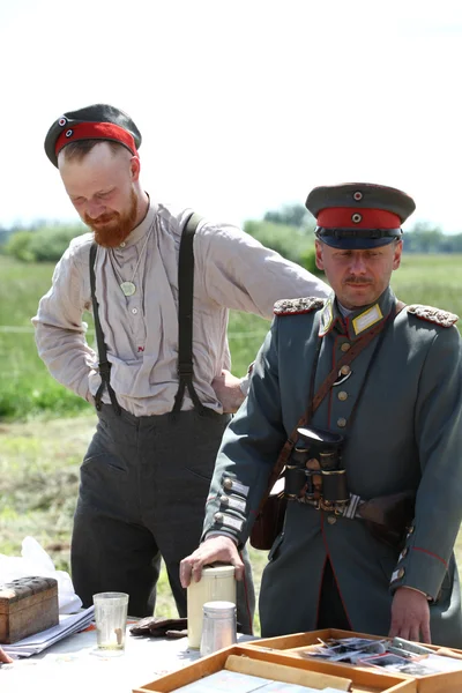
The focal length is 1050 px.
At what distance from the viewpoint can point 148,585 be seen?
3.91 m

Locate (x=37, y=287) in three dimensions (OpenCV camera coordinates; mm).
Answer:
(-5076, -1561, 27531)

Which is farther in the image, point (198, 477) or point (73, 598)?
point (198, 477)

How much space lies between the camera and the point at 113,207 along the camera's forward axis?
362 centimetres

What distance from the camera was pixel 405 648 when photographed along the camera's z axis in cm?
236

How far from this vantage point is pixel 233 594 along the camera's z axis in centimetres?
263

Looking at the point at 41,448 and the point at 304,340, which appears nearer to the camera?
the point at 304,340

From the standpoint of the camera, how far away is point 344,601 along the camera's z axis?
273cm

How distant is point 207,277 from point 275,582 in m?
1.24

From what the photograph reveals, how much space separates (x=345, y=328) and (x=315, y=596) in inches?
28.2

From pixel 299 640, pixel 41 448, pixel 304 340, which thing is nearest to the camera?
pixel 299 640

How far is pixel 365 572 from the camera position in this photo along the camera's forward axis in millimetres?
2725

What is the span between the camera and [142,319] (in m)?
3.72

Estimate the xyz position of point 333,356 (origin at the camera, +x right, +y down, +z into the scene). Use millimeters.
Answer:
(278, 27, 2852)

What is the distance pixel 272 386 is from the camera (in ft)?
9.63

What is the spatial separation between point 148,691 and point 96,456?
1.83 meters

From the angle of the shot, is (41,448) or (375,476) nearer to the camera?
(375,476)

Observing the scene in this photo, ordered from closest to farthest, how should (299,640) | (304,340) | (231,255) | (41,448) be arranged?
(299,640)
(304,340)
(231,255)
(41,448)

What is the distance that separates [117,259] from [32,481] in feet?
17.4

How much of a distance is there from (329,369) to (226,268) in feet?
3.16

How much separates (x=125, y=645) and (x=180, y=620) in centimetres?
18

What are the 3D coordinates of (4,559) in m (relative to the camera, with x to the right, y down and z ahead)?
(-0.68, 0.64, 3.17)

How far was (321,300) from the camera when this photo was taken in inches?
119
